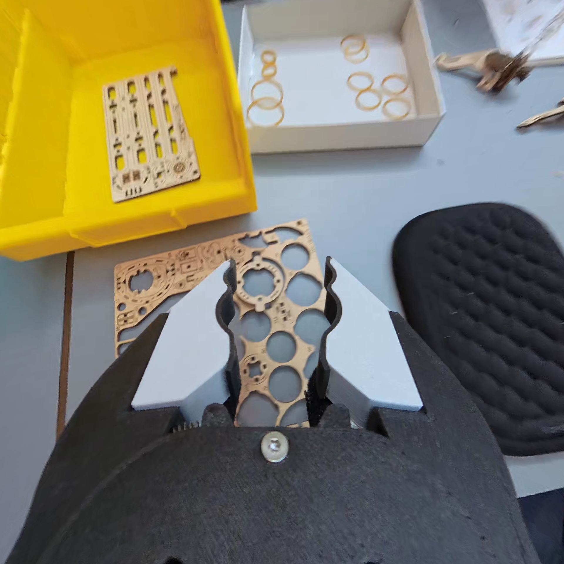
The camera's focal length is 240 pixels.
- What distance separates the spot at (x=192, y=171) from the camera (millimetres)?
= 237
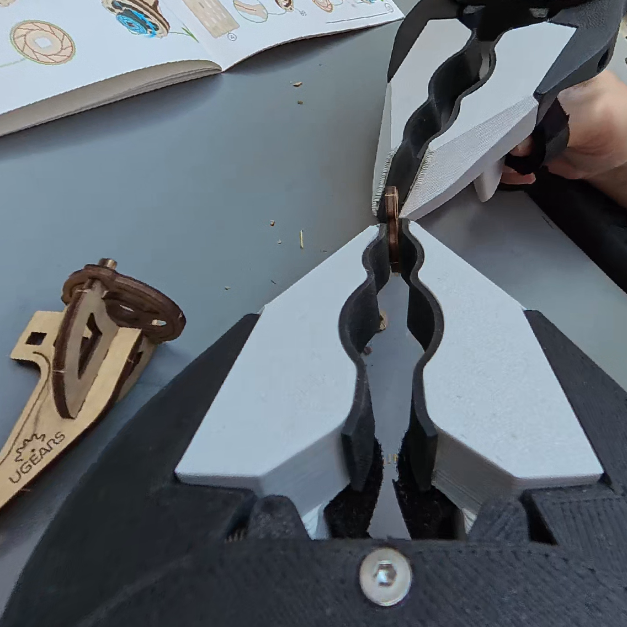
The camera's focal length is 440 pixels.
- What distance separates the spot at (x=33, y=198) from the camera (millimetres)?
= 140
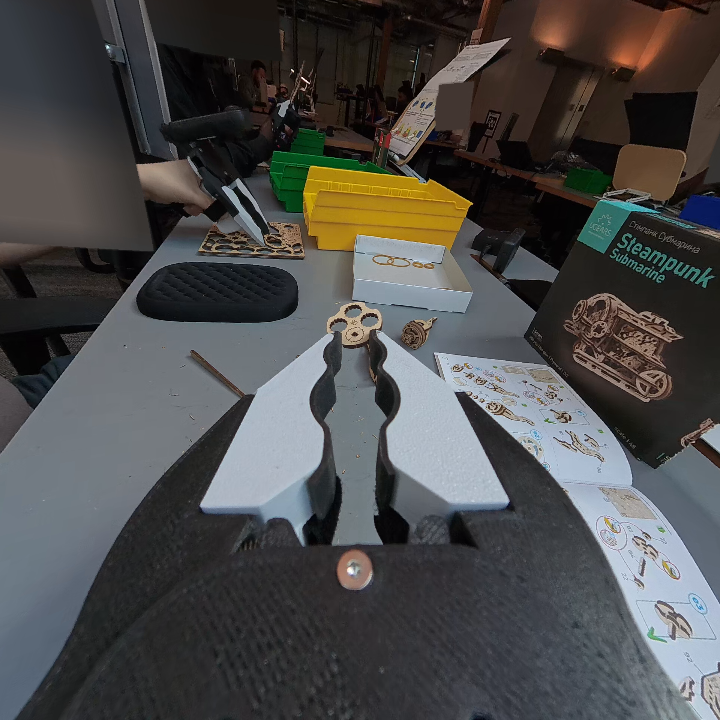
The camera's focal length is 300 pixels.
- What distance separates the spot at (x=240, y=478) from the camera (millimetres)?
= 69
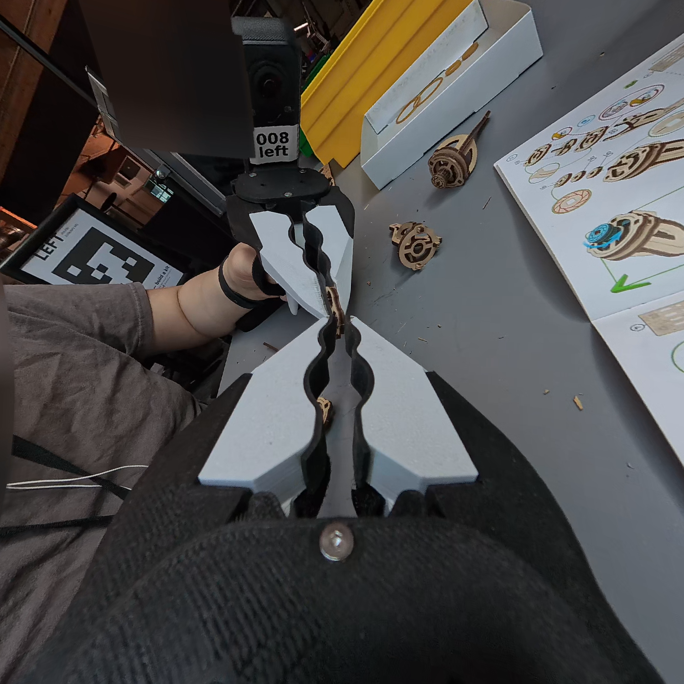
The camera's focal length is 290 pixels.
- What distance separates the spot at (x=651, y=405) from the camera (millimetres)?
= 87
